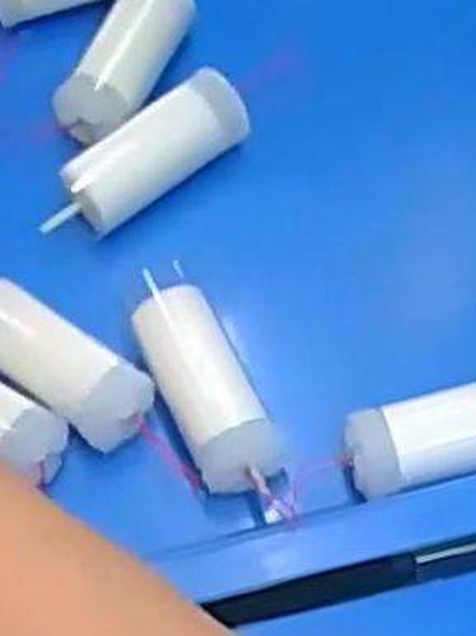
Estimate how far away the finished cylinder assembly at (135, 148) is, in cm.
30.3
